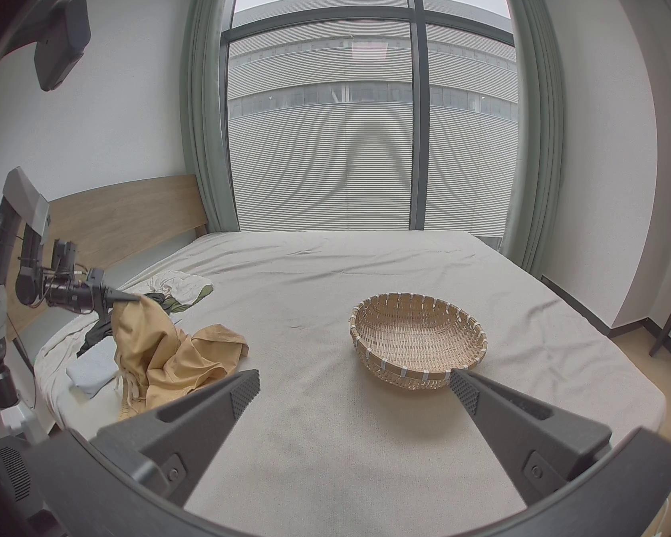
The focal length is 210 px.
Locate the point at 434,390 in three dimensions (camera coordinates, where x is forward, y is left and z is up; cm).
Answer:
(30.9, -17.2, -21.8)

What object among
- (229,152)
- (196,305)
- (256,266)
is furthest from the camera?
(229,152)

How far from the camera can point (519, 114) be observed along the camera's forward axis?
33.95 inches

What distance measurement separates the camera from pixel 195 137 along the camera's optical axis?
1.18 m

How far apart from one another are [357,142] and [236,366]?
1434mm

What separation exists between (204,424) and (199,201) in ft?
5.83

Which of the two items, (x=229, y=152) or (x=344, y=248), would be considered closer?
(x=344, y=248)

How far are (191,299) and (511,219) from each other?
1.85m

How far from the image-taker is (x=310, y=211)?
4.917 feet

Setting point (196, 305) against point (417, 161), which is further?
point (417, 161)

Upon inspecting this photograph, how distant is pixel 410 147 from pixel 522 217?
0.93 metres

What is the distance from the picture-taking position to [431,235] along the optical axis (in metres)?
1.20

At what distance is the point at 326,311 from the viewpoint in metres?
0.57

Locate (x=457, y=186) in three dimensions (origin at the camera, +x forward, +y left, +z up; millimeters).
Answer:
(1213, -825, 561)

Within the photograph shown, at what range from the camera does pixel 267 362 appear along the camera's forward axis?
0.41 meters

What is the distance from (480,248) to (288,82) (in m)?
1.67

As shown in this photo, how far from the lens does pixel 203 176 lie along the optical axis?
1306 millimetres

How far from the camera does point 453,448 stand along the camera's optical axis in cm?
21.5

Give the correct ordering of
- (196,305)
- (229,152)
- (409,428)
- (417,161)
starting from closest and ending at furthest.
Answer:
(409,428), (196,305), (417,161), (229,152)

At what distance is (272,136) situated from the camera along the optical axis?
1317 millimetres

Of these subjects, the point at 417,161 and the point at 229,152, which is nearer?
the point at 417,161

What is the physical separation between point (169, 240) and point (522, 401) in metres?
1.67

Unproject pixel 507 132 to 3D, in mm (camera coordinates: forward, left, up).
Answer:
(988, -1169, 954)
